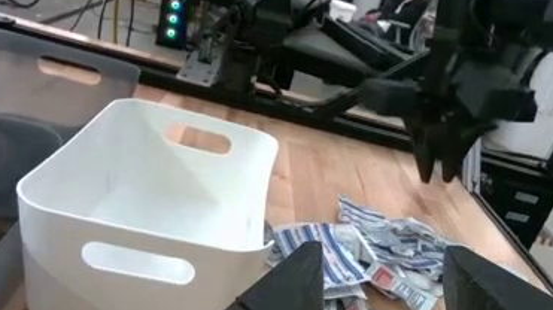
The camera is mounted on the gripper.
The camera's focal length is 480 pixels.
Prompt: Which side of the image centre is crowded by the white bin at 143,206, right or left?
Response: left

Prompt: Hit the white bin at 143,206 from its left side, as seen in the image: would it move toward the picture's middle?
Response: yes

